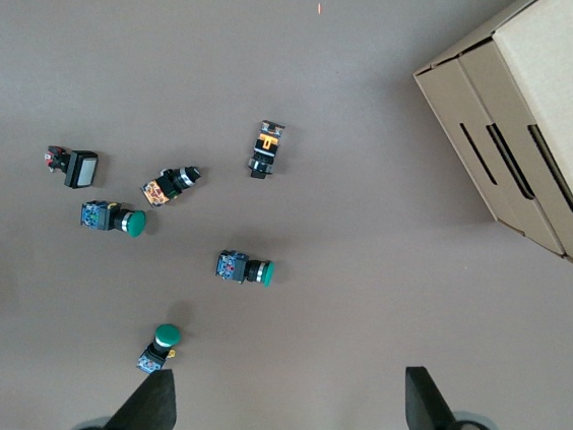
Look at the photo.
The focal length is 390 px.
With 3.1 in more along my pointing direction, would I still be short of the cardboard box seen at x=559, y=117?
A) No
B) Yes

B) Yes

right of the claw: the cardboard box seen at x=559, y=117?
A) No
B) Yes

B) Yes

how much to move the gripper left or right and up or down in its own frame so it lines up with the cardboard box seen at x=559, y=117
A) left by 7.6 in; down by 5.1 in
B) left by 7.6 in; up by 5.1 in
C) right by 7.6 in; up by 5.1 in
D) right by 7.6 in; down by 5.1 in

C) right by 7.6 in; up by 5.1 in

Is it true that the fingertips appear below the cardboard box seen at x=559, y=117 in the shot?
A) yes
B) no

A) yes

